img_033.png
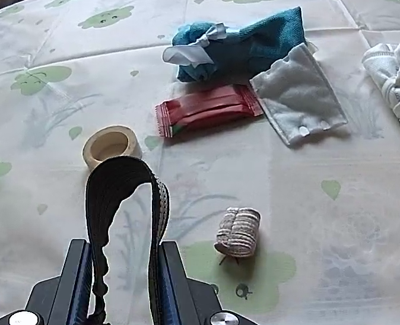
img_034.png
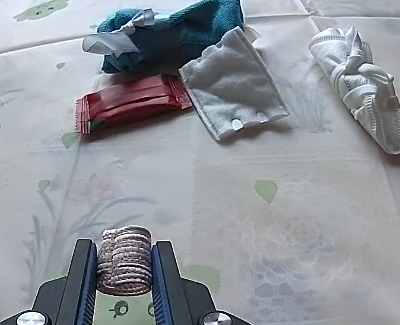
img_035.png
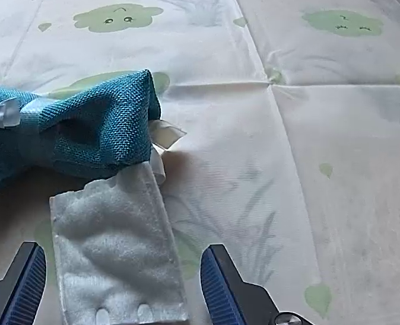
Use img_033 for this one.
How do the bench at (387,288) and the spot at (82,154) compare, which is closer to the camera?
the bench at (387,288)
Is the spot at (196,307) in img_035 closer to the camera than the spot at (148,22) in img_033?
yep
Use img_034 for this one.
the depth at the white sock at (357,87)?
about 187 mm
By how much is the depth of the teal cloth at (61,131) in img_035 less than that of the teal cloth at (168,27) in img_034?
86 mm
